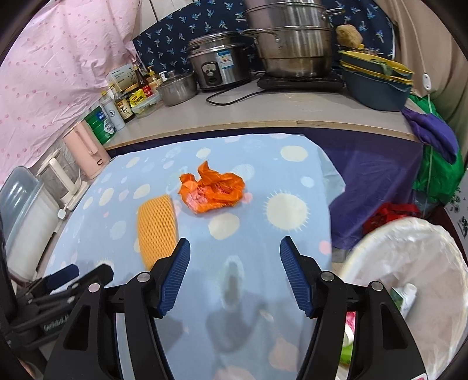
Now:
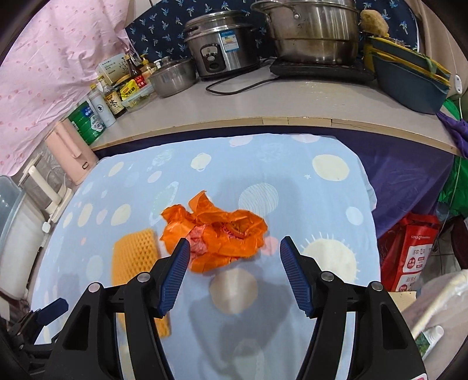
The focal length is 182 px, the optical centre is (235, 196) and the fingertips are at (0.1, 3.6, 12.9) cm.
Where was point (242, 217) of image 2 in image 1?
[229, 177]
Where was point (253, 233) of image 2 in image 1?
[236, 188]
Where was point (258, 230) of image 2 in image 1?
[239, 187]
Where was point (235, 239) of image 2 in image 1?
[225, 193]
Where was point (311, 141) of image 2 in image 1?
[283, 138]
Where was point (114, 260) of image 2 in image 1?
[138, 220]
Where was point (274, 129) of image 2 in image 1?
[257, 130]
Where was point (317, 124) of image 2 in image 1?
[287, 125]
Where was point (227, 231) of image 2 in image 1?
[220, 189]
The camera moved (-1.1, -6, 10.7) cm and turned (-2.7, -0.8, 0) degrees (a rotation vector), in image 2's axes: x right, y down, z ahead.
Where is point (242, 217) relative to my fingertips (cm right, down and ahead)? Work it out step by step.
Match in image 1: (229, 177)
Lens distortion: small
Corrected for the turn = (229, 177) rotated by (2.7, 0.8, 0) degrees = (232, 168)
Parallax in y = 168 − 217 = -49 px
Pixels from centre = 168 − 196 = -28 px
Depth = (focal length × move down − pixels from centre × move ahead) ÷ parallax = (182 × (-6) − (-28) × 10.7) ÷ (-49) = (-1092 − (-299.6)) ÷ (-49) = -792.4 ÷ (-49) = 16.2 cm
Right of the camera = (x − centre x) × depth ÷ focal length = (242 − 235) × 16.2 ÷ 182 = 0.6 cm
Down from the camera = (y − centre y) × depth ÷ focal length = (217 − 196) × 16.2 ÷ 182 = 1.9 cm
Offset = (right, down, depth) − fingertips = (0.6, 1.9, 16.2) − (0.1, 3.6, 12.9) = (0.5, -1.7, 3.3) cm
Between the fingers? no
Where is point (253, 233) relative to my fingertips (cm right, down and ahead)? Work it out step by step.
Match in image 1: (236, 188)
Lens distortion: small
Corrected for the turn = (236, 188) rotated by (2.7, 0.8, 0) degrees = (239, 179)
Parallax in y = 179 − 233 = -54 px
Pixels from centre = 179 − 196 = -17 px
Depth = (focal length × move down − pixels from centre × move ahead) ÷ parallax = (182 × (-6) − (-17) × 10.7) ÷ (-54) = (-1092 − (-181.9)) ÷ (-54) = -910.1 ÷ (-54) = 16.9 cm
Right of the camera = (x − centre x) × depth ÷ focal length = (253 − 235) × 16.9 ÷ 182 = 1.7 cm
Down from the camera = (y − centre y) × depth ÷ focal length = (233 − 196) × 16.9 ÷ 182 = 3.4 cm
Offset = (right, down, depth) − fingertips = (1.7, 3.4, 16.9) − (0.1, 3.6, 12.9) = (1.6, -0.2, 4.0) cm
Between the fingers? no
